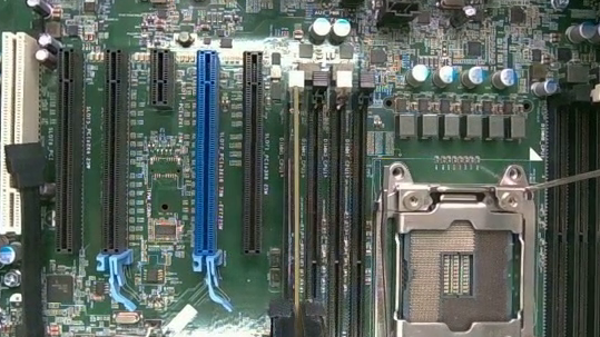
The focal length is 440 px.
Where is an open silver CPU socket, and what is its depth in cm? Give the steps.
Pixel: (460, 270)
Opposite edges: (378, 270), (535, 273)
Span in pixels = sqrt((535 - 378)**2 + (273 - 270)**2) = 157 px
Physical span ~ 7.5 cm
Depth = focal length * physical span / span in pixels = 440 * 7.5 / 157 = 21.0 cm
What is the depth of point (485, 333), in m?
0.20
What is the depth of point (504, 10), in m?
0.21
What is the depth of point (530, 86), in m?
0.21
